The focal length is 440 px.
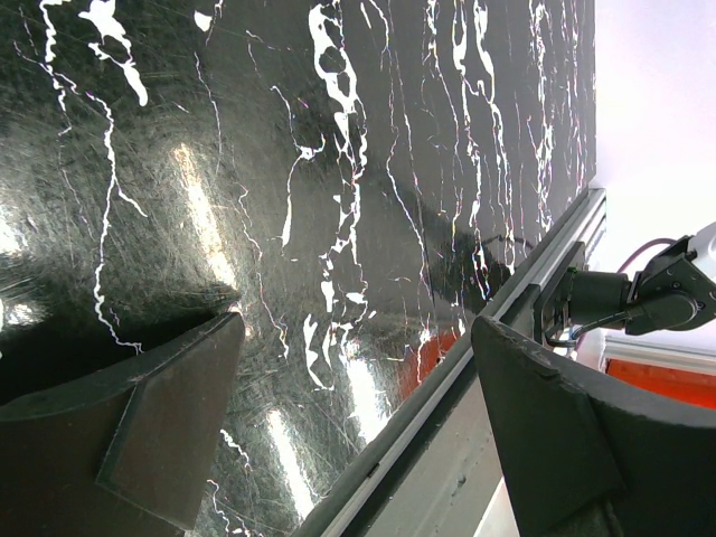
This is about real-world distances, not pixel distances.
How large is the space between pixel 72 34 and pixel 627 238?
81.7 cm

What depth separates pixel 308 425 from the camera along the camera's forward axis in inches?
7.39

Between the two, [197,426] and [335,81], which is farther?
[335,81]

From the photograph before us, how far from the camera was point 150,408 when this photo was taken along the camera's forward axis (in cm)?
8.8

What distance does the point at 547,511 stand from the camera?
93 mm

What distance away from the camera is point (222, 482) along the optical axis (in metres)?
0.154

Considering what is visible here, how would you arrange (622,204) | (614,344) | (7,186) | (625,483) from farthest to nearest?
(614,344) → (622,204) → (7,186) → (625,483)

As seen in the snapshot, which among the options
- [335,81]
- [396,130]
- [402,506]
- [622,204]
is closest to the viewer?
[335,81]

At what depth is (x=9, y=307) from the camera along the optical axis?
103 mm

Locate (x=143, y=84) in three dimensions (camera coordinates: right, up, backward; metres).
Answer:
(-0.062, 0.054, -0.123)

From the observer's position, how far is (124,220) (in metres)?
0.122

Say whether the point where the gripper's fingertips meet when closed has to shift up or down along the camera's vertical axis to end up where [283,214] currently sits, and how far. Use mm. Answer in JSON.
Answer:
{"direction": "up", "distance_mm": 42}

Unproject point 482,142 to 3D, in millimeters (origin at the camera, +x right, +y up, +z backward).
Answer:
(89, 94, -314)

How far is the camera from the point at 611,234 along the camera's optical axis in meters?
0.744

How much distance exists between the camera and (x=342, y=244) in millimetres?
198

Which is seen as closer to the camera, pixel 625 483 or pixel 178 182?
pixel 625 483

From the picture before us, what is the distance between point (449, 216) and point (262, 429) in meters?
0.174

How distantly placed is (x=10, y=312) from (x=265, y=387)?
0.286 ft

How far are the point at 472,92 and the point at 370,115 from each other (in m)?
0.122

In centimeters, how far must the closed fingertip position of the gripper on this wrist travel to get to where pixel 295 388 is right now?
4.9

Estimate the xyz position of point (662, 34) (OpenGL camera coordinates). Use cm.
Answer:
(40.6, 32.0, -57.9)

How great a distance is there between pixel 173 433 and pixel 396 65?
198 mm

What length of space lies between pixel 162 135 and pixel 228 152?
23 millimetres

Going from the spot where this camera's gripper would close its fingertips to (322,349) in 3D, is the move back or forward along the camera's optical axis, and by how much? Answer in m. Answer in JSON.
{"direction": "forward", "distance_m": 0.042}

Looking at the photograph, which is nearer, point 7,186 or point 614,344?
point 7,186

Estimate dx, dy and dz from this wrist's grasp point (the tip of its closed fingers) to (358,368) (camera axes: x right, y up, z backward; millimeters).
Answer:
(1, -28, -64)

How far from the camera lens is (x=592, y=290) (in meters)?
0.466
